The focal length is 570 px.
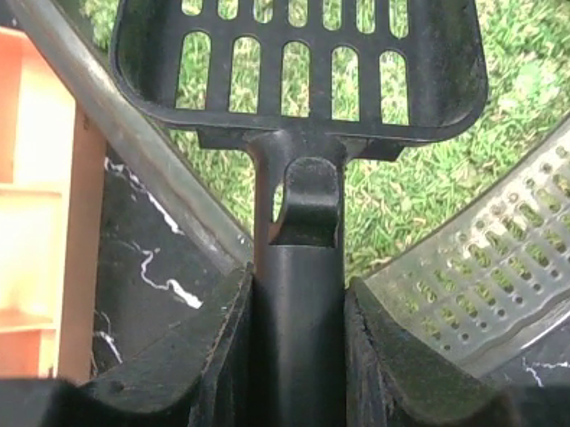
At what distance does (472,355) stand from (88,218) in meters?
0.235

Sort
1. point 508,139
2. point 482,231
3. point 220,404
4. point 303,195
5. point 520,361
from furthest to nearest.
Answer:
point 520,361 > point 508,139 > point 482,231 > point 303,195 > point 220,404

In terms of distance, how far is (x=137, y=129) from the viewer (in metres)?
0.260

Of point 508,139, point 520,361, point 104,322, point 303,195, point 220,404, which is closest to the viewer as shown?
point 220,404

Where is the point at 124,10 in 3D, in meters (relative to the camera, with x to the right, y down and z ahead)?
(-0.042, -0.053, 0.148)

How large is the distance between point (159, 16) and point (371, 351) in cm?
12.4

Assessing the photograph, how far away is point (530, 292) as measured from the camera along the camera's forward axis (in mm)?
257

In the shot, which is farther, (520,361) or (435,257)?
(520,361)

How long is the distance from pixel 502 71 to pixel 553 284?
116 millimetres

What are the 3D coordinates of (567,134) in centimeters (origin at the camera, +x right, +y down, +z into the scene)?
(13.1, -3.6, 25.6)

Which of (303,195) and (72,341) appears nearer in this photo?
(303,195)

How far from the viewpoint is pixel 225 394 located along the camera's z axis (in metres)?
0.092

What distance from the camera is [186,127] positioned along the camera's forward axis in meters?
0.141

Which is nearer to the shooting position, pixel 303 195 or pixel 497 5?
pixel 303 195

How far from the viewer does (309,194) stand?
0.382ft

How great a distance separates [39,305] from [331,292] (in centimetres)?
27.7

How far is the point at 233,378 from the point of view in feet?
0.334

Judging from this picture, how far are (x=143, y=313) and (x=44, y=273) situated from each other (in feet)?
0.213

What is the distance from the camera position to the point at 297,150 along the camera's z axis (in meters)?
0.136

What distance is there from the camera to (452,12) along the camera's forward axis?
0.554 ft

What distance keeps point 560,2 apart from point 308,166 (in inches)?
10.08

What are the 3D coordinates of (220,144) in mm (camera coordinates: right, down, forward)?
(-17, -18, 151)

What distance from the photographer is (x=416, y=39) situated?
181mm
